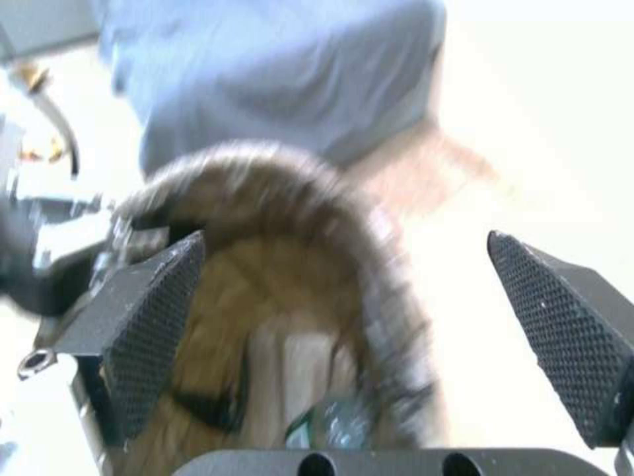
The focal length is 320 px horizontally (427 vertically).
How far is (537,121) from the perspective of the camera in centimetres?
75.6

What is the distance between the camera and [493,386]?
1.735ft

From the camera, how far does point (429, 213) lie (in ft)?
2.585

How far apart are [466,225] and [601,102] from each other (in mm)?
308

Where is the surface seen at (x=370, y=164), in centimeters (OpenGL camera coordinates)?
(15.2, 15.6, -91.6)

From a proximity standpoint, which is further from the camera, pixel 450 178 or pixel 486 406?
pixel 450 178

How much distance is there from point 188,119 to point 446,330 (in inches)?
21.62

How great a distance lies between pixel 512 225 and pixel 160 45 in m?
0.826

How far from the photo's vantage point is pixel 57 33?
1.567m

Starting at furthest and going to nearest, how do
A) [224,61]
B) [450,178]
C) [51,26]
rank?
[51,26] > [450,178] > [224,61]

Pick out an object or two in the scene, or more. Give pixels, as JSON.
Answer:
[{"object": "bin", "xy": [277, 218]}]

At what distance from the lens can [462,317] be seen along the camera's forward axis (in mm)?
610

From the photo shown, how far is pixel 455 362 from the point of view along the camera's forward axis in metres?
0.557

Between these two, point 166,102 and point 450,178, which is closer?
point 166,102

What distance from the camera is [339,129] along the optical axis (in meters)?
0.754

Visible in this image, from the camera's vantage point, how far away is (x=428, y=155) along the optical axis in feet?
3.047

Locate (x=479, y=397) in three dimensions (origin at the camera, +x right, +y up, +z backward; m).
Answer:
(0.264, -0.194, -0.520)

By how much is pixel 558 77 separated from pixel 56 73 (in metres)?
1.878
